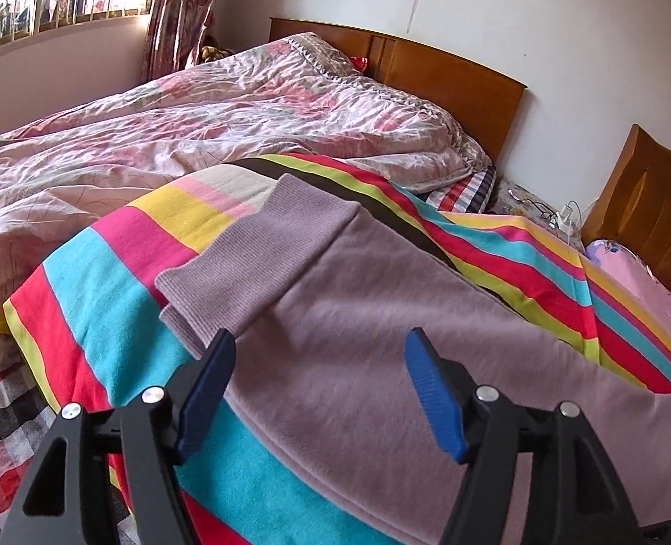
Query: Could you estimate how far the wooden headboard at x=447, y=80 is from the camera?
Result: 119.7 centimetres
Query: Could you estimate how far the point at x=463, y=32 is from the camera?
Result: 104.7 centimetres
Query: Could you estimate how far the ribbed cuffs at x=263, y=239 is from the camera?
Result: 18.8 centimetres
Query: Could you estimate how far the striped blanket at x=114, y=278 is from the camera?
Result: 17.3 centimetres
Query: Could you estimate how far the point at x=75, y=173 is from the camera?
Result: 34.8 centimetres
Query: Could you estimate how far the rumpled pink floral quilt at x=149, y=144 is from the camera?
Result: 46.6 centimetres
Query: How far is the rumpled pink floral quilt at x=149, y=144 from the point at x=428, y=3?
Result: 148.0 centimetres
